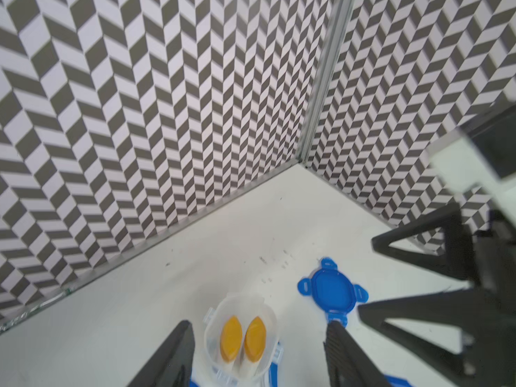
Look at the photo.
**Question:** how much do we shift the wrist sideways to center the fingers on the blue lid at (336, 295)
Measure in inches.
**Answer:** Right 6.2 inches

**Question:** What's the approach-axis offset to the blue lid at (336, 295) from the fingertips? Measure in inches.
**Answer:** 9.5 inches

